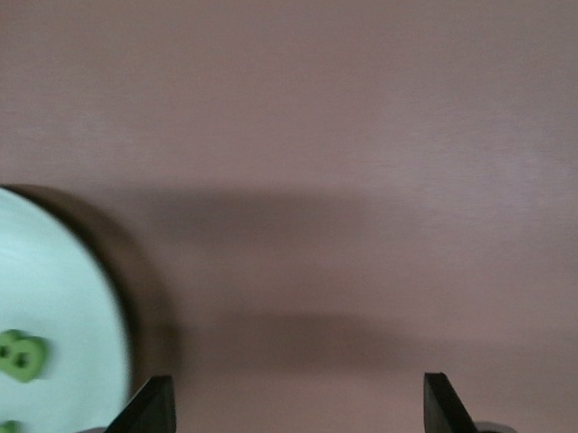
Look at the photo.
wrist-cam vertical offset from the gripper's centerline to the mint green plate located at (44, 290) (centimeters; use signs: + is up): +1.4
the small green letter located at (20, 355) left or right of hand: left
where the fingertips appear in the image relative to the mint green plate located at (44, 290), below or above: below
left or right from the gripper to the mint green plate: left
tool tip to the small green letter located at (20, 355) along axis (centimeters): 7.4
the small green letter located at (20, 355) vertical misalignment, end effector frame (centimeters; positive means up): -2.2
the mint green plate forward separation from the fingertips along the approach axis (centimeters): 8.1
